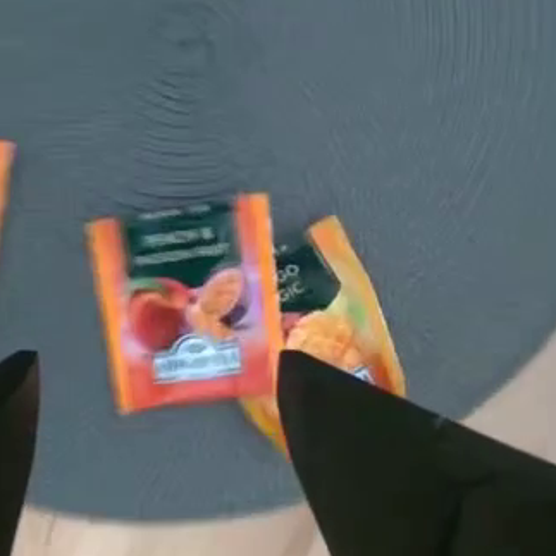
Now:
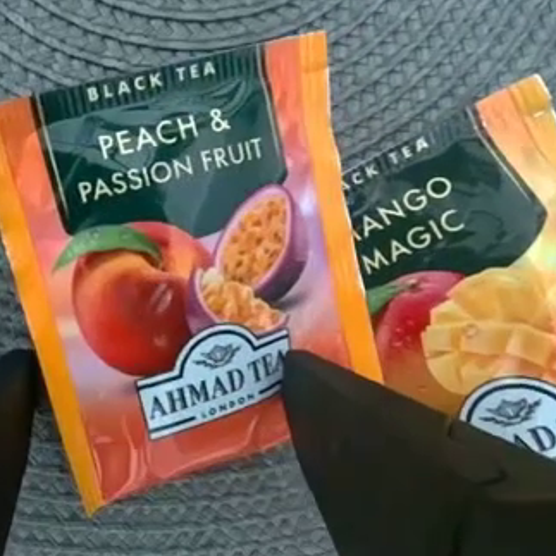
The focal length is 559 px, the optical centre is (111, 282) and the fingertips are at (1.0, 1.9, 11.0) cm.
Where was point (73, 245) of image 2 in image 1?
[129, 285]
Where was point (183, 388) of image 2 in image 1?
[175, 360]
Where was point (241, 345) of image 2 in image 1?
[208, 345]
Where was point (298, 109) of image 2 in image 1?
[252, 232]
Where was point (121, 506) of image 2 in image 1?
[143, 412]
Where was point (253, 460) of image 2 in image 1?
[215, 400]
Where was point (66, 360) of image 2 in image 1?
[121, 340]
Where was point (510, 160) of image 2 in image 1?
[326, 258]
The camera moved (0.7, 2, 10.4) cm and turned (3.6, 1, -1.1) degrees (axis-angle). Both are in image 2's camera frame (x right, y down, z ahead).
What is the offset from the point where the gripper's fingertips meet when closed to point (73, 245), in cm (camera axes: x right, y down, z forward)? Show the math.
In image 1: (129, 285)
Lens distortion: small
With the camera's turn undone = (129, 285) rotated by (-3.6, -1, 1.1) degrees = (119, 320)
Disparity in y = 320 − 245 = 75 px
Pixels from centre = 320 − 282 = 38 px
Depth = (focal length × move down − pixels from centre × move ahead) ÷ disparity = (559 × 2 − 38 × 10.4) ÷ 75 = (1118 − 395.2) ÷ 75 = 722.8 ÷ 75 = 9.6 cm
Right of the camera = (x − centre x) × depth ÷ focal length = (73 − 111) × 9.6 ÷ 559 = -0.7 cm
Down from the camera = (y − centre y) × depth ÷ focal length = (245 − 282) × 9.6 ÷ 559 = -0.6 cm
From the fingertips = (right, down, depth) − fingertips = (-0.7, -0.6, 9.6) − (1.0, 1.9, 11.0) = (-1.7, -2.5, -1.4) cm
Between the fingers? no
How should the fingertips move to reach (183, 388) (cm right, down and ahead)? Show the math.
In image 1: (175, 360)
Lens distortion: small, but the point shifts too little to triangulate reliably
Depth ≈ 10.1 cm
Right of the camera = (x − centre x) × depth ÷ focal length = (183 − 111) × 10.1 ÷ 559 = 1.3 cm
Down from the camera = (y − centre y) × depth ÷ focal length = (388 − 282) × 10.1 ÷ 559 = 1.9 cm
From the fingertips = (right, down, depth) − fingertips = (1.3, 1.9, 10.1) − (1.0, 1.9, 11.0) = (0.3, 0.0, -0.9) cm
Between the fingers? yes
